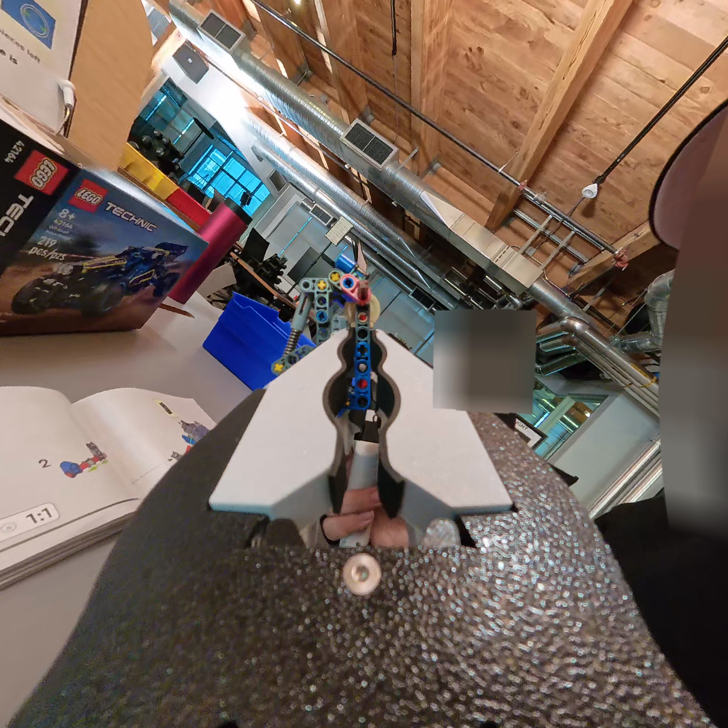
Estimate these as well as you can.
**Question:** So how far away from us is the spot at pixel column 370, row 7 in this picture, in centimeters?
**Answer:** 303 centimetres, roughly.

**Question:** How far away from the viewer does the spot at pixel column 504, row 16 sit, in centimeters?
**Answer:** 229 centimetres.

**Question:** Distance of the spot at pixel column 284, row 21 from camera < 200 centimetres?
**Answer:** No.

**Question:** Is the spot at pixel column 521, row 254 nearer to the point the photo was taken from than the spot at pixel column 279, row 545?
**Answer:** No.

